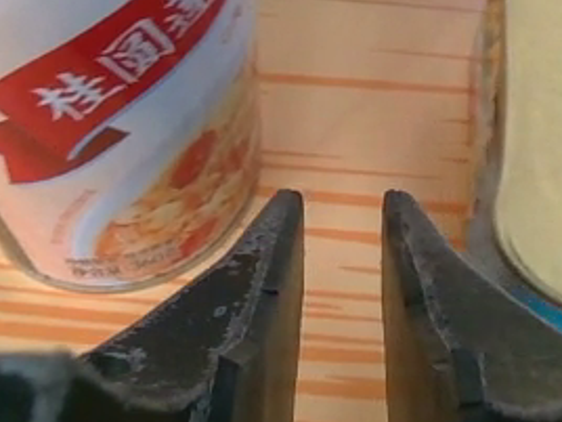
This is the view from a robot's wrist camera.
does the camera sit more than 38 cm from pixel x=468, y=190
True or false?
False.
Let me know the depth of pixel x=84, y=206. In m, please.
0.141 m.
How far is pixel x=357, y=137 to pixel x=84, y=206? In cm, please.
7.5 cm.
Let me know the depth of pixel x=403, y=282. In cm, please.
10.2 cm.
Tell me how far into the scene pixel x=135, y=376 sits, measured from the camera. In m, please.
0.074 m.
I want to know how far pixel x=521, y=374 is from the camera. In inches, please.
2.8 in.
